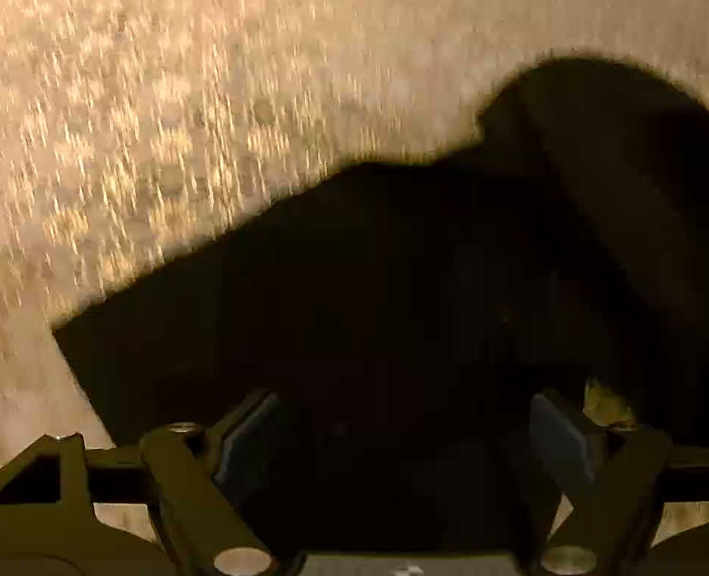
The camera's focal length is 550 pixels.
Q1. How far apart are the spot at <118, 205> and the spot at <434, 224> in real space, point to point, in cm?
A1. 14.7 centimetres

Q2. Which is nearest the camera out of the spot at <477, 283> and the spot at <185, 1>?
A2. The spot at <477, 283>.

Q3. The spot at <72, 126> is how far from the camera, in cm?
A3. I'd estimate 24.5 centimetres.

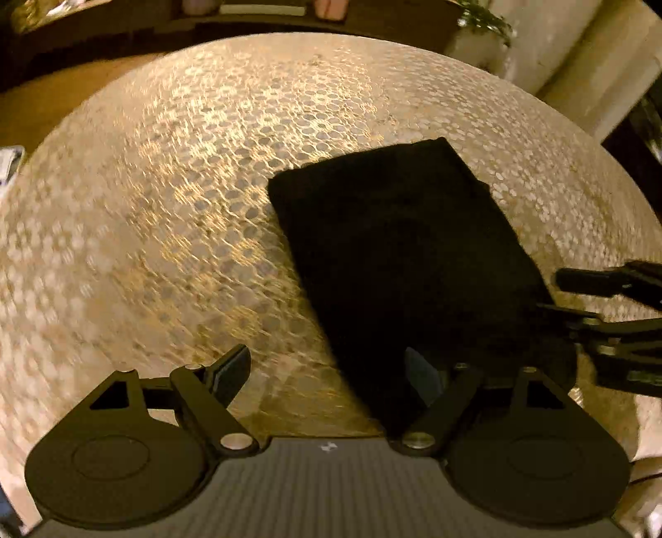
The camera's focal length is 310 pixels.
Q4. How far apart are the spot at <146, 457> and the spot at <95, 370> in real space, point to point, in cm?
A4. 12.2 centimetres

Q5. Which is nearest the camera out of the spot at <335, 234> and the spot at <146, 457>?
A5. The spot at <146, 457>.

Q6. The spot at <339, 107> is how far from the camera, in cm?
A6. I'd estimate 24.7 centimetres.

